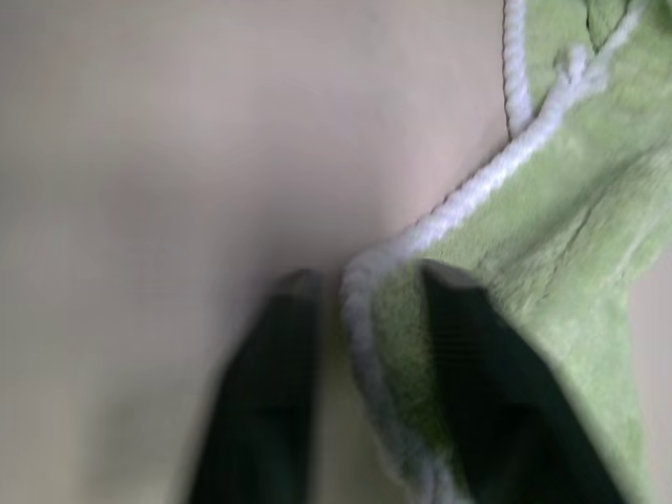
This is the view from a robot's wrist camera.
Compute the depth of pixel [259, 258] in camera coordinates.
(A) 9.7in
(B) 6.0in
(C) 2.3in
(D) 3.7in
(D) 3.7in
Compute the depth of pixel [547, 84] in camera coordinates.
(A) 5.7in
(B) 3.1in
(A) 5.7in
Compute the depth of pixel [338, 195] in camera coordinates.
(A) 2.1in
(B) 0.5in
(C) 1.0in
(D) 4.1in
(D) 4.1in
Compute the depth of pixel [494, 146] in camera coordinates.
(A) 2.8in
(B) 5.4in
(B) 5.4in
